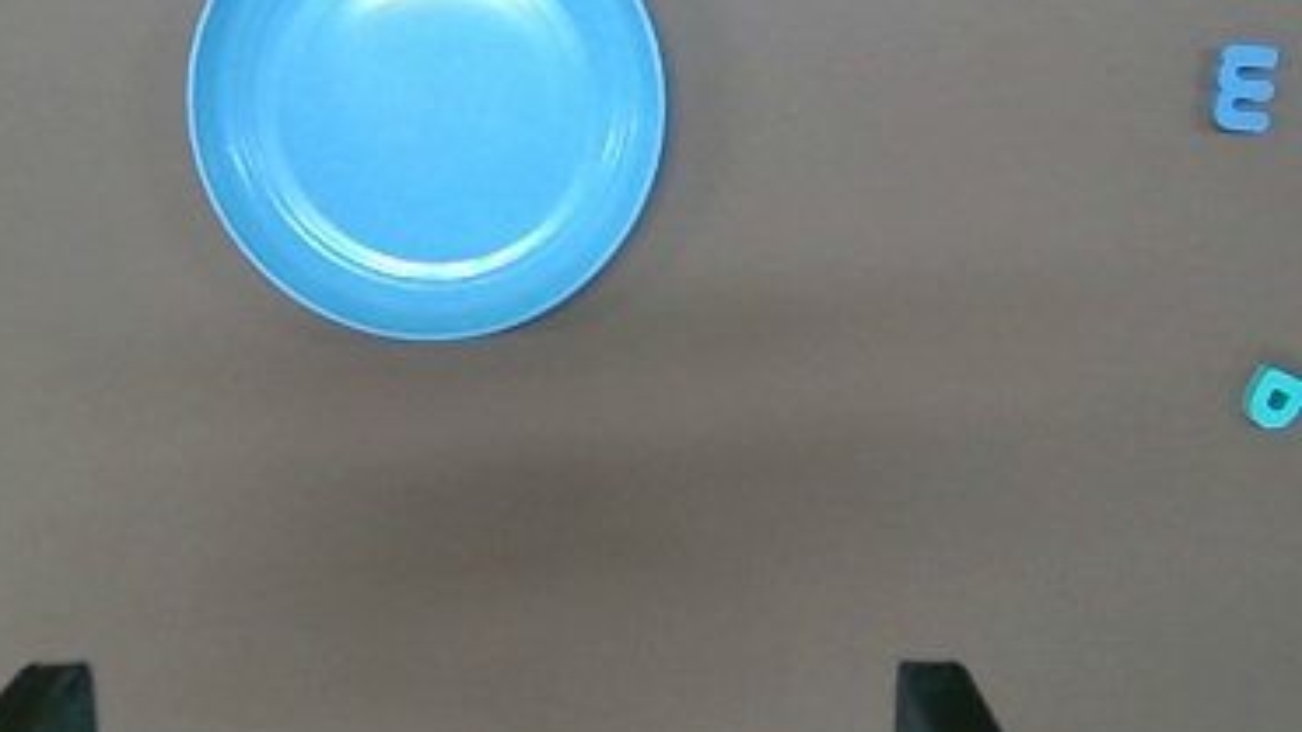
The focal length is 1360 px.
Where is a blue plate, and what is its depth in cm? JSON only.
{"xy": [428, 85], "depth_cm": 57.7}
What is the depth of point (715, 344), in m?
0.59
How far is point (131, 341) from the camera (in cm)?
59.7
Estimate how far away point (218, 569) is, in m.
0.61
